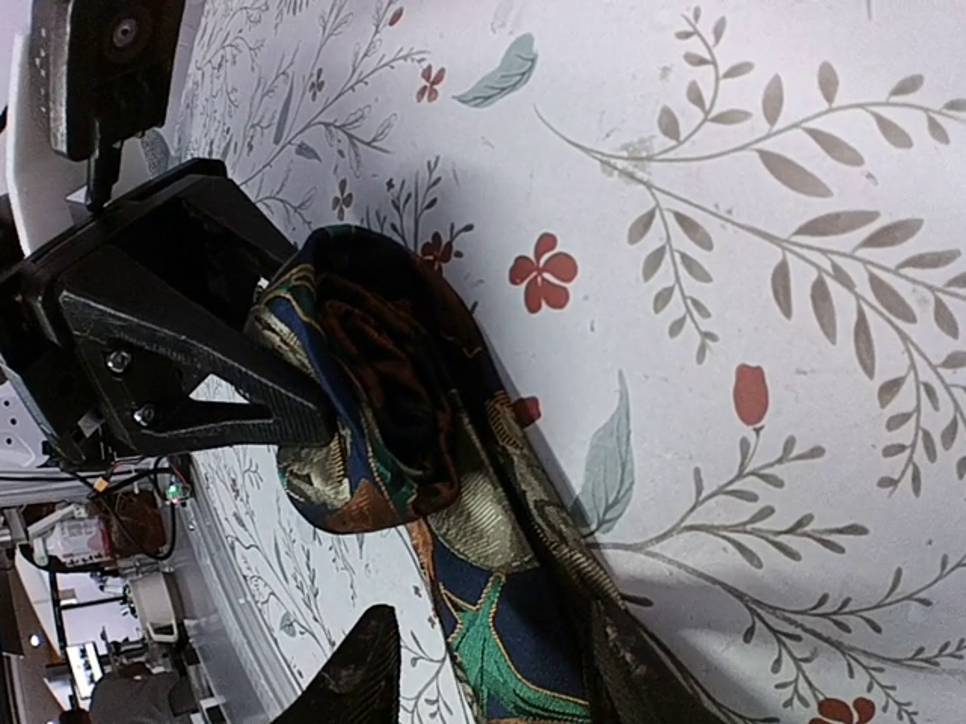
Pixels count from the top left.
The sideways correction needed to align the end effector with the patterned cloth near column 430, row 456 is 1.3 cm to the left.
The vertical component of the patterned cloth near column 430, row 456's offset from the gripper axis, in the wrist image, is 2.3 cm up.
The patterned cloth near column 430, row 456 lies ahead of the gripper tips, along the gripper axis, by 2.5 cm.
